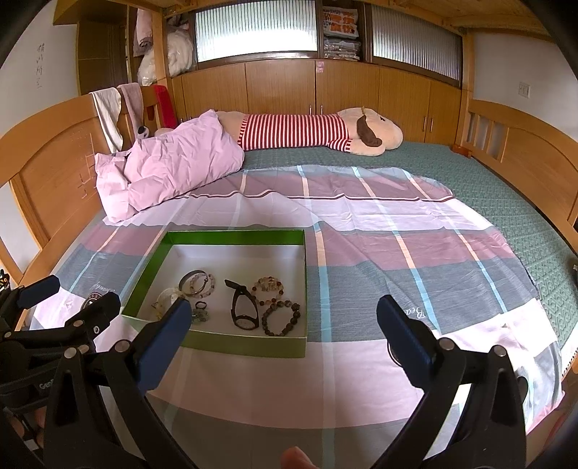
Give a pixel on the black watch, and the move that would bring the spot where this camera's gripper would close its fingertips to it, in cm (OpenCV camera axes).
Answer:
(244, 307), offset (-6.9, 8.3, 22.0)

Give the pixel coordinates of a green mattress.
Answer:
(506, 188)

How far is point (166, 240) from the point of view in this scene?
1.313 feet

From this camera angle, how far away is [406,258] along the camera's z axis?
0.414 m

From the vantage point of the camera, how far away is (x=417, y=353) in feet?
0.212

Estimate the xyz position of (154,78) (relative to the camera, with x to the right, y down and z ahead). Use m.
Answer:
(-0.766, -0.916, 0.885)

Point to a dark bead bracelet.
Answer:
(282, 318)

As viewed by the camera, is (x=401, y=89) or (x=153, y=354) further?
(x=401, y=89)

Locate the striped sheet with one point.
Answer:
(397, 253)

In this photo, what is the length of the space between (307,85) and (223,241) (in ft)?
3.526

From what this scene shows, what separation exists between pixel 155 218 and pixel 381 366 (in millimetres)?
663

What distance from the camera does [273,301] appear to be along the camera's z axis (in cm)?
35.5

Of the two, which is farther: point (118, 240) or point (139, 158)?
point (139, 158)

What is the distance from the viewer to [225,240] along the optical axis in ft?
1.337

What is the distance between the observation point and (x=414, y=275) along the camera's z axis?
375 mm

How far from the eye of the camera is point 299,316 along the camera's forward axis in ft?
1.076

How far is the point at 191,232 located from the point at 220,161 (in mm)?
402

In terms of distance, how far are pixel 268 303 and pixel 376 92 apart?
4.263 feet

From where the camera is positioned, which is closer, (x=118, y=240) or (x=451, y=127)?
(x=118, y=240)

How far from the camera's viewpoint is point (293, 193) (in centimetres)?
64.5

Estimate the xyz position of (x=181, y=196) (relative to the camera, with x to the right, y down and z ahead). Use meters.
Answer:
(-0.343, -0.128, 0.673)
